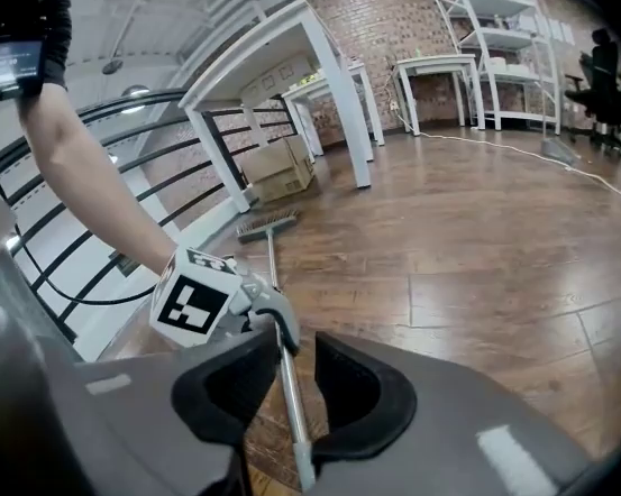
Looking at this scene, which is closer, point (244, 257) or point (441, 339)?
point (441, 339)

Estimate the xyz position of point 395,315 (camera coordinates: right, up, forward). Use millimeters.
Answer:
(122, -96, 220)

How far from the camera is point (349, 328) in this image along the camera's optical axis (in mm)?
231

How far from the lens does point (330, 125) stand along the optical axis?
1934 millimetres

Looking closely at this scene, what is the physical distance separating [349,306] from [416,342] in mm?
110

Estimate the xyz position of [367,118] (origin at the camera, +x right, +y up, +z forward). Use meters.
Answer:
(0.726, 1.594, 1.769)

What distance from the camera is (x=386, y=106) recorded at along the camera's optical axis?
1647mm

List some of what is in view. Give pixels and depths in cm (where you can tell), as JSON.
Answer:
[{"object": "cardboard box", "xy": [274, 168], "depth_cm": 82.9}, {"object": "handle", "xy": [274, 271]}]

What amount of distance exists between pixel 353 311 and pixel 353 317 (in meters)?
0.010

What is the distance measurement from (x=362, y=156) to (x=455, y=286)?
54.8 cm

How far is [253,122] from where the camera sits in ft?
3.393

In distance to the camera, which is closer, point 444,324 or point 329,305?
point 444,324

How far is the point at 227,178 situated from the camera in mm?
848

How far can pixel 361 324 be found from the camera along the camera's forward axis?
0.750ft

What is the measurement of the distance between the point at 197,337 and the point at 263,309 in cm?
8.1

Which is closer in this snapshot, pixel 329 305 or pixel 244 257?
pixel 329 305

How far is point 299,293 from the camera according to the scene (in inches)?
12.74

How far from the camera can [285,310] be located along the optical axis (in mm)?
212
